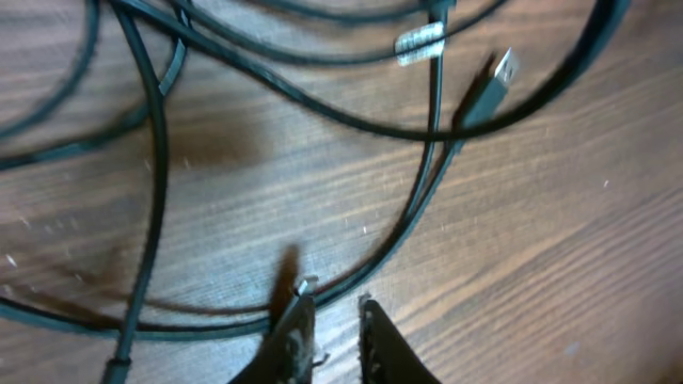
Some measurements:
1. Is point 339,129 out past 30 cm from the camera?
no
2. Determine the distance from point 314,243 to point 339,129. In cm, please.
5.1 cm
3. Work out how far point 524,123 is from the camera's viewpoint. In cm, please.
17.5 cm
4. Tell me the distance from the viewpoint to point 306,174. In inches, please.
5.6 in
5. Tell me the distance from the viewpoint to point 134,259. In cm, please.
12.9 cm
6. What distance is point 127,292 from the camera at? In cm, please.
13.1 cm
